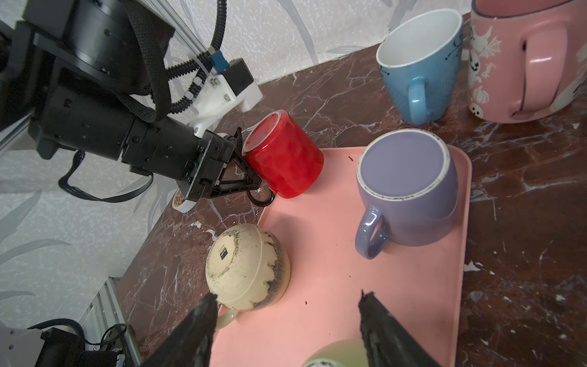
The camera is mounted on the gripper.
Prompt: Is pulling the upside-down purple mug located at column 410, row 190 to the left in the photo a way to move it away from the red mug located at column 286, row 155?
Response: no

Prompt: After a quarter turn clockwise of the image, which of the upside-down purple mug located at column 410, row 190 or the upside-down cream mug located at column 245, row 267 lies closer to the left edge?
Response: the upside-down cream mug

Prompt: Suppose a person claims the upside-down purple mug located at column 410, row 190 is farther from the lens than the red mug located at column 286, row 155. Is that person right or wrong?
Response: wrong

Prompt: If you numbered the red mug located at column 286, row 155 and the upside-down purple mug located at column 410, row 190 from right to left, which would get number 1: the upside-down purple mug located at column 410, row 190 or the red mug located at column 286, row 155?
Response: the upside-down purple mug

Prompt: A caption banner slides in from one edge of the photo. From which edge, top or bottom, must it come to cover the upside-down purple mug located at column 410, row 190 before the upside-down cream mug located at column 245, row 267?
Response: top

